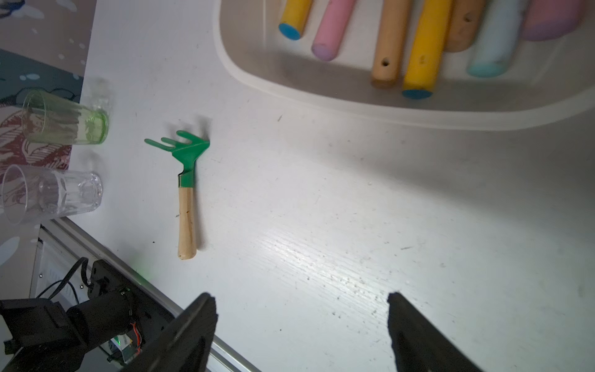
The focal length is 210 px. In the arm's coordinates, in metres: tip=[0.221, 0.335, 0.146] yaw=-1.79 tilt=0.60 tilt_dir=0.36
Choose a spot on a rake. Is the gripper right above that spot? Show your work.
Rake: pixel (186, 200)
Spot straight below the gripper: (344, 239)
Offset right in the picture ≈ -0.208 m
Offset up in the picture ≈ 0.036 m
Picture right, in the arm's axes = (cos(yaw), sin(yaw)) = (cos(-1.79), sin(-1.79)) = (-0.217, -0.976)
Picture up, in the arm's axes = (-sin(yaw), cos(yaw)) = (0.976, -0.217)
Move = offset right × picture right + offset up × picture up = -0.208 × (-0.217, -0.976) + 0.036 × (0.976, -0.217) = (0.080, 0.195) m
Target = tip + move = (0.221, 0.335) + (0.080, 0.195) = (0.301, 0.530) m
Distance to move = √(0.080² + 0.195²) = 0.211 m
Lined up (within 0.02 m)? 0.211 ≥ 0.02, so no
